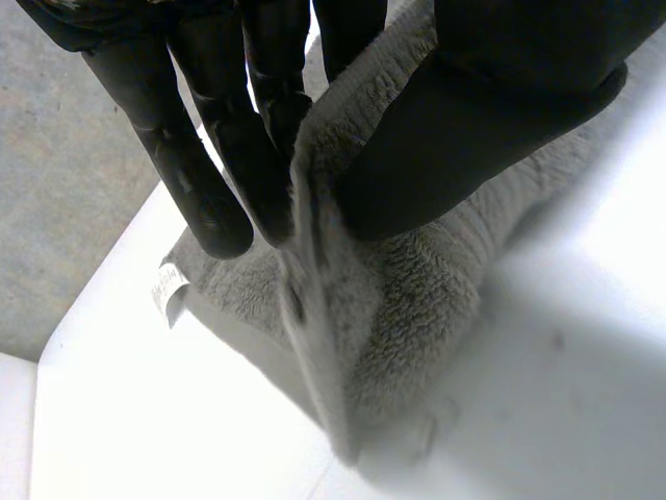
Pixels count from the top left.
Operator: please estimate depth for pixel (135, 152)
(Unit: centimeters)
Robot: About 58.1 cm
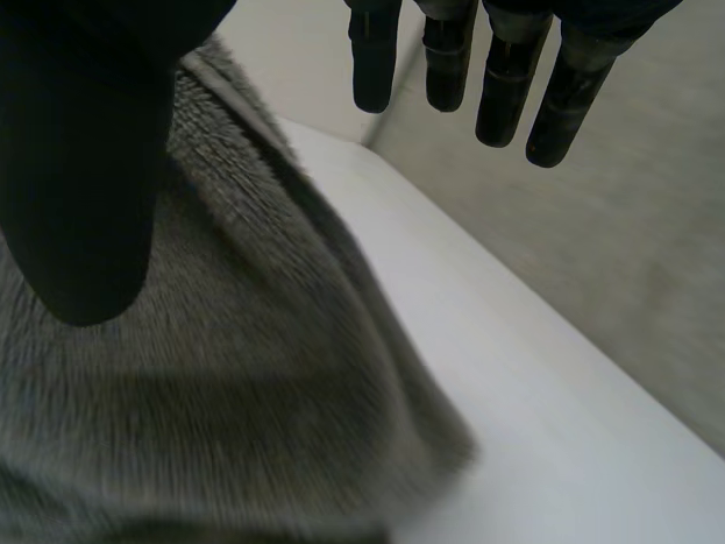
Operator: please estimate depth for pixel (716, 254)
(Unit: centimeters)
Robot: About 49.2 cm
